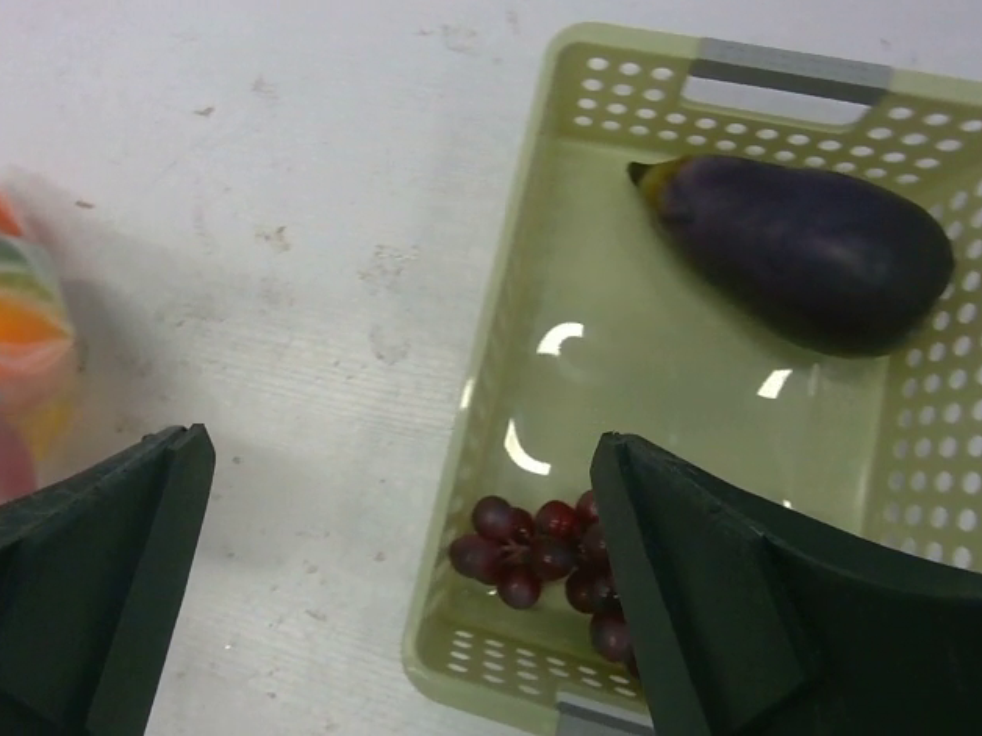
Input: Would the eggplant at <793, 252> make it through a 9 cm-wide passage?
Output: Yep.
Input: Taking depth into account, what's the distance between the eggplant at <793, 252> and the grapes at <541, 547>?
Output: About 17.1 cm.
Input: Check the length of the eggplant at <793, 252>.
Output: About 14.6 cm.
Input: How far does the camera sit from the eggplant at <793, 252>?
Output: About 29.3 cm.
